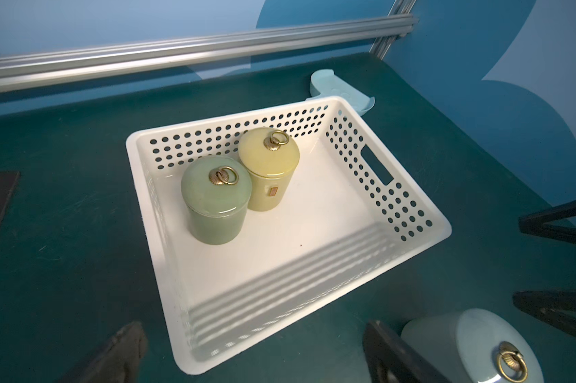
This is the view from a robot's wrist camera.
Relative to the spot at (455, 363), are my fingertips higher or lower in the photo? higher
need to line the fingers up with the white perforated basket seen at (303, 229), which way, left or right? right
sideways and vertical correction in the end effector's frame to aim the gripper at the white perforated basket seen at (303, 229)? right 7.1 cm and down 10.4 cm
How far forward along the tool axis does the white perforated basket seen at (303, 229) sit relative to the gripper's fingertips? 21.7 cm
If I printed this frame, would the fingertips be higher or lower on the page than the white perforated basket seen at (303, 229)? lower
